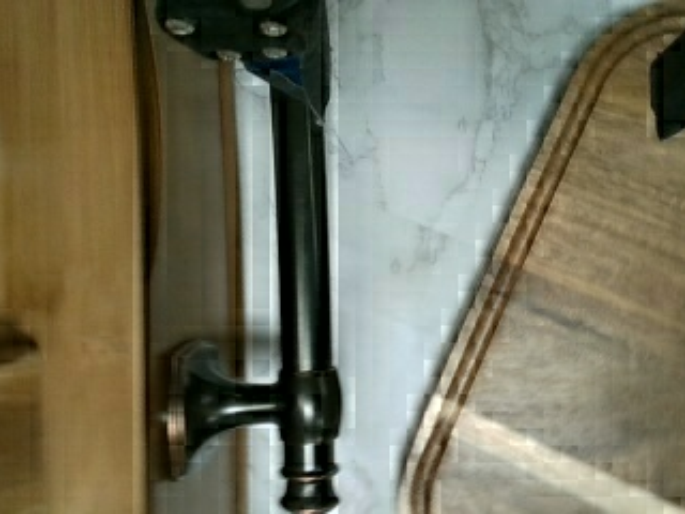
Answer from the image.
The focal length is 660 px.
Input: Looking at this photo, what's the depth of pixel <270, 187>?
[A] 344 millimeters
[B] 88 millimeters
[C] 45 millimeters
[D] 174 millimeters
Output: [A]
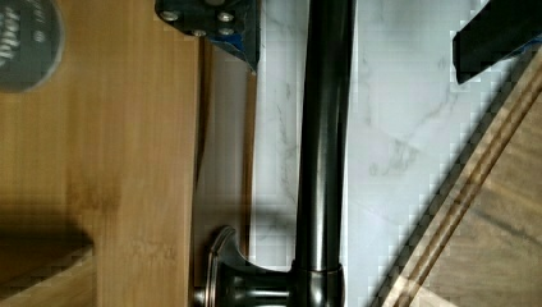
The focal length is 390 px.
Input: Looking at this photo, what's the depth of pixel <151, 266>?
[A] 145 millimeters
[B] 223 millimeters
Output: [A]
